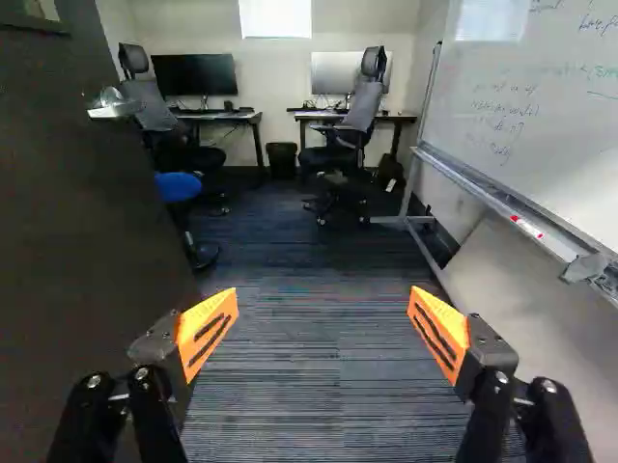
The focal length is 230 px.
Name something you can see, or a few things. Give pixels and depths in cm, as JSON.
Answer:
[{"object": "dark monitor", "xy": [193, 75], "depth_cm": 238.2}, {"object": "tray", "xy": [502, 206], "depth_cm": 80.8}]

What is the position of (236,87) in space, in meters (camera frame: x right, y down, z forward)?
(-0.885, -1.676, 2.496)

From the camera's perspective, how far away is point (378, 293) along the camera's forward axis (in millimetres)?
1382

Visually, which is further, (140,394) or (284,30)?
(284,30)

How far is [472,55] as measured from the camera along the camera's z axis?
101.9 cm

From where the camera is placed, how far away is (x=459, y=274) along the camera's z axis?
1318 millimetres

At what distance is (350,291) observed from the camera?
4.581ft

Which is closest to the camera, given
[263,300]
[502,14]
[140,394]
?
[140,394]

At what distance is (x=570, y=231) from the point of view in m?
0.622

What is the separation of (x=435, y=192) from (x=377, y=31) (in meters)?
1.839

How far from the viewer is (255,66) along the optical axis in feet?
8.257

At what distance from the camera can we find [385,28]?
7.654ft

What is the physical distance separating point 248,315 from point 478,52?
65.54 inches

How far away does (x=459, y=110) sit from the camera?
113.0cm

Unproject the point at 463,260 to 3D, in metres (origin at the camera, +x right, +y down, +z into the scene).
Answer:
(0.829, 0.114, 1.304)

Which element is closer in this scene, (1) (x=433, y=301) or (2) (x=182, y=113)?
(1) (x=433, y=301)

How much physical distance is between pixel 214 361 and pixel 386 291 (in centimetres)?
98.2

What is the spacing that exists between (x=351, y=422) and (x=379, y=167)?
8.838ft
